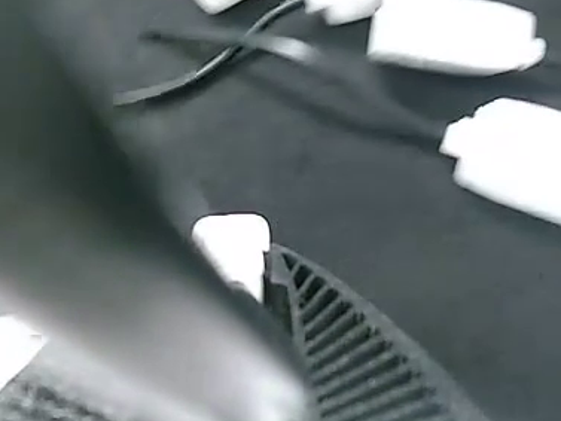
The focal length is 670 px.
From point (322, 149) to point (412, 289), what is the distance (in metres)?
0.056

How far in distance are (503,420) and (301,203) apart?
0.293 ft

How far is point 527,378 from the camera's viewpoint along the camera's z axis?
8.32 inches

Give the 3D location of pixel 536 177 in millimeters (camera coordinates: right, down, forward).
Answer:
(82, -11, 220)

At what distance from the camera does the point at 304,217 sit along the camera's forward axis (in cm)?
22.8

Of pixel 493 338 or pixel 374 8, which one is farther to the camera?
pixel 374 8

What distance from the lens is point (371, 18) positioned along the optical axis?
0.254m

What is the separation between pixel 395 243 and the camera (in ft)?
0.738

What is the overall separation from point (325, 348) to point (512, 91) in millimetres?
175

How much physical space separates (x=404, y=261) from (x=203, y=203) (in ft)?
0.227

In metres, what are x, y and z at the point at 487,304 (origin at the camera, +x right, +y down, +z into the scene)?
(0.065, 0.029, 0.219)

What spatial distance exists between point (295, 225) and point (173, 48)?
83 millimetres

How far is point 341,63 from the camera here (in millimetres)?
248

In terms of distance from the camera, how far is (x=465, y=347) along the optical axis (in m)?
0.214

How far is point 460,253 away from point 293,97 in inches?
3.12

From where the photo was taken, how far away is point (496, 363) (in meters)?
0.213

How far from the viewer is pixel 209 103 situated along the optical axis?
24.2 cm

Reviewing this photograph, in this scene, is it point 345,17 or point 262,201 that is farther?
point 345,17

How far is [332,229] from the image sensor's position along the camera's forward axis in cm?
22.7

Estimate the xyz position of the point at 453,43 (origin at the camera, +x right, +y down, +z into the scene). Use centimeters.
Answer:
(6.1, -5.9, 23.5)

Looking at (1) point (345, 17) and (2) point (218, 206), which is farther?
(1) point (345, 17)
